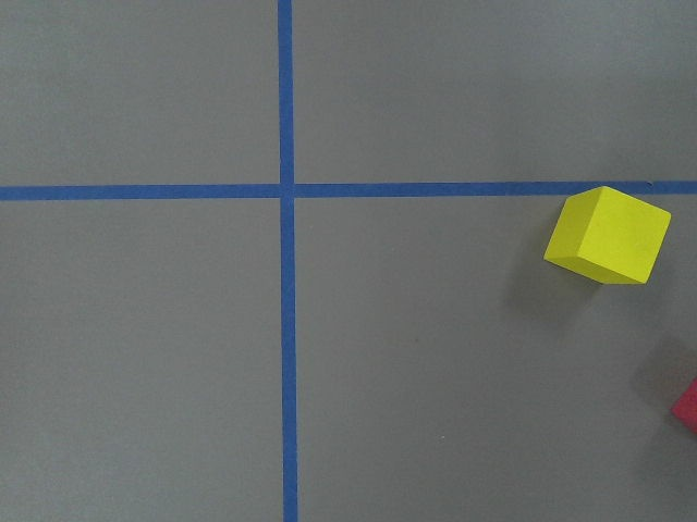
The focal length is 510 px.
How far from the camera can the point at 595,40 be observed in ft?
1.226

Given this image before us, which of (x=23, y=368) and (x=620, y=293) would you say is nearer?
(x=23, y=368)

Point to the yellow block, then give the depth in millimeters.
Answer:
(607, 233), 322 millimeters

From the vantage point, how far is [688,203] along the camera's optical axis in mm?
377

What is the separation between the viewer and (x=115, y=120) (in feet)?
1.157

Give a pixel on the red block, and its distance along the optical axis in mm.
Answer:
(686, 405), 363 mm

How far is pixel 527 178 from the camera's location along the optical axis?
0.370 meters

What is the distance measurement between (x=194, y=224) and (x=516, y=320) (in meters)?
0.241

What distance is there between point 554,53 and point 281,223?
0.236 metres

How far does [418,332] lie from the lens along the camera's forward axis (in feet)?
1.195

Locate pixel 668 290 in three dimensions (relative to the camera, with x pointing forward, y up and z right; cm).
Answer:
(37.6, -2.1, 23.8)

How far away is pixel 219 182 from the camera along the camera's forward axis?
0.357m

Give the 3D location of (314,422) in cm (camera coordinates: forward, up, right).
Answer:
(36.0, -11.4, -2.4)

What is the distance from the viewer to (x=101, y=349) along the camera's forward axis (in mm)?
351

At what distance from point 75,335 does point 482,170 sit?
31.1cm

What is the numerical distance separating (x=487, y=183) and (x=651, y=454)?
0.774ft

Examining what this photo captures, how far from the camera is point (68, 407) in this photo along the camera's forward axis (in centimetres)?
35.0
